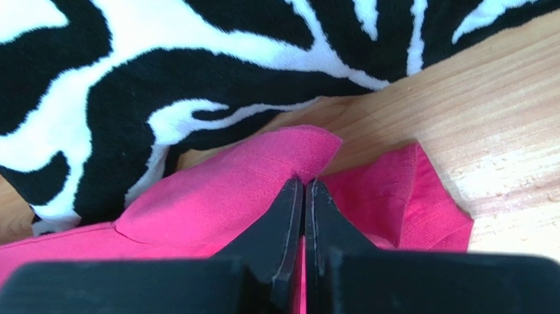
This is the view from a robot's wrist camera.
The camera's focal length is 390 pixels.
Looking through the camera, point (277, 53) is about 0.218 m away.
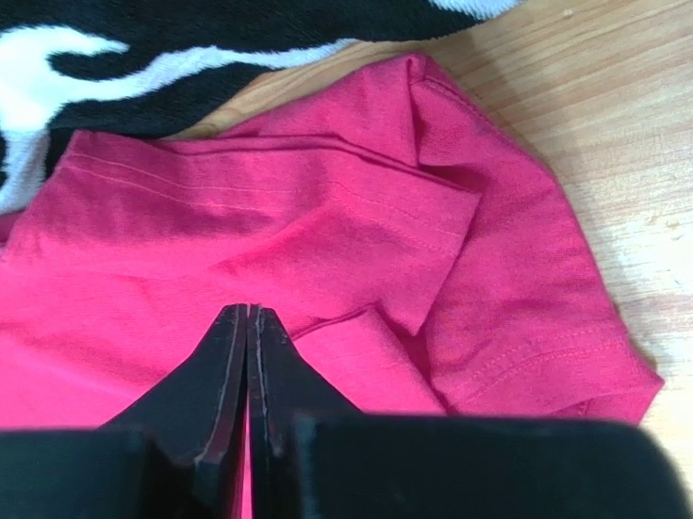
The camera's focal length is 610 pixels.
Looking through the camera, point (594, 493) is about 0.034 m away.
